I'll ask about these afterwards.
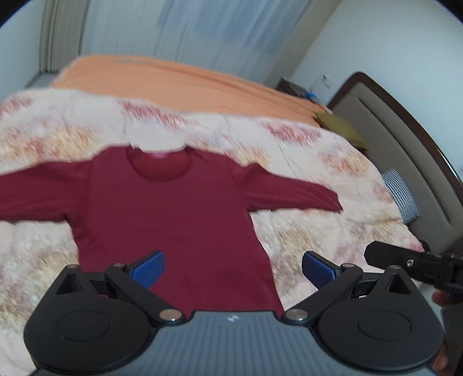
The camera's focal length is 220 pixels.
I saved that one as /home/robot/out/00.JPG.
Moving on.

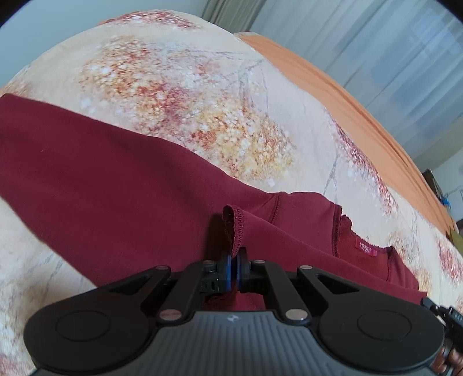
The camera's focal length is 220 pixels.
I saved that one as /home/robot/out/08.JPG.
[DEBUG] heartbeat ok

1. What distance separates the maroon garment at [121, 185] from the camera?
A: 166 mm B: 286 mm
A: 166 mm
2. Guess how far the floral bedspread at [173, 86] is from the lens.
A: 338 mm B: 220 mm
B: 220 mm
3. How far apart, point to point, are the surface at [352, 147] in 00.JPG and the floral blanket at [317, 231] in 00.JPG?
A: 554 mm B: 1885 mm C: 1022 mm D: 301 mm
A: 554 mm
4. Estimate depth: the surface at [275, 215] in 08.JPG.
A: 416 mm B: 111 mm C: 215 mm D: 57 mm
C: 215 mm
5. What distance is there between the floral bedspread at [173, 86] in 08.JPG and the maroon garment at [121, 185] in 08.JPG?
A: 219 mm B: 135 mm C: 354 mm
B: 135 mm
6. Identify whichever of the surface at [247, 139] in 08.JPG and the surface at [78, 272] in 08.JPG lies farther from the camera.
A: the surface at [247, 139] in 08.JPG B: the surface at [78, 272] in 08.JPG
A: the surface at [247, 139] in 08.JPG
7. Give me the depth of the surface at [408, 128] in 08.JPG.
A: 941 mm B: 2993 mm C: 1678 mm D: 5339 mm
C: 1678 mm
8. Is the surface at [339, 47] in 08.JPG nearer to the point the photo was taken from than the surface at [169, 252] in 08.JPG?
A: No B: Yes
A: No
